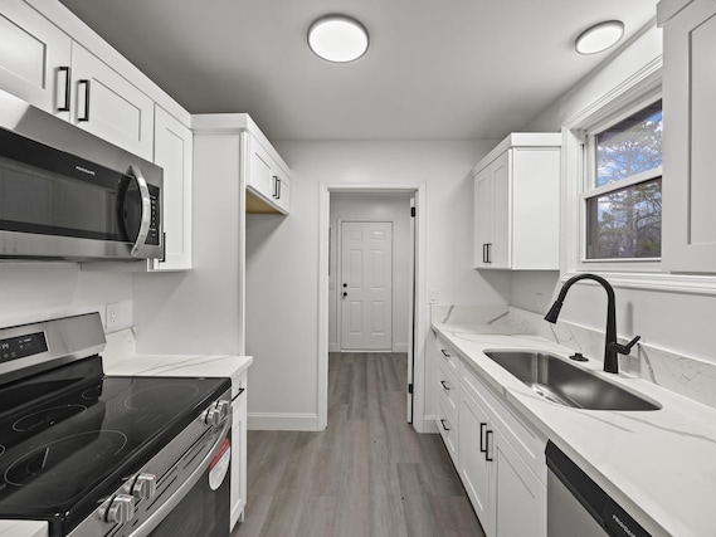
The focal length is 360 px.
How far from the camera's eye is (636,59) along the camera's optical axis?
164 cm

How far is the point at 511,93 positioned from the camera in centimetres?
223

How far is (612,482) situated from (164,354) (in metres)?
1.94

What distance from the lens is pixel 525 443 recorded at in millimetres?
1262

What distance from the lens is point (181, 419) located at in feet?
3.69

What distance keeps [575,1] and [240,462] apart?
2565mm

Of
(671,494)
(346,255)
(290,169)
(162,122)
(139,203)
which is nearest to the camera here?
(671,494)

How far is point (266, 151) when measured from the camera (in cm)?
222

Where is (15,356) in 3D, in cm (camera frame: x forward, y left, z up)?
(123, 118, -30)

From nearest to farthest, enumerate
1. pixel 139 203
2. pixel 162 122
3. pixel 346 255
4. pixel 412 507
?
pixel 139 203
pixel 162 122
pixel 412 507
pixel 346 255

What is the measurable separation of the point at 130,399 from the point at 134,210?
689 millimetres

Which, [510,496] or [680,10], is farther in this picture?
[510,496]

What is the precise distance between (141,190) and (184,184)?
0.52 meters

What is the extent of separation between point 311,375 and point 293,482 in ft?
2.87

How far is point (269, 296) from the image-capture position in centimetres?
303

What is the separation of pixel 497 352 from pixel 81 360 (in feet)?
6.72

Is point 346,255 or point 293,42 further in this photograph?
point 346,255

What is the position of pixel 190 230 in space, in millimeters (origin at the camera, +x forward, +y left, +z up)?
(1851, 870, 196)

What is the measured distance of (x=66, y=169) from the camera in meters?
1.06

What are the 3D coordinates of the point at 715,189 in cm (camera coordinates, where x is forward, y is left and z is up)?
(82, -83, 18)

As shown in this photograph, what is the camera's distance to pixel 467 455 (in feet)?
6.51

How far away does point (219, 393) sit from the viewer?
1.43 m

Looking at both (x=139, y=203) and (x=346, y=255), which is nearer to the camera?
(x=139, y=203)
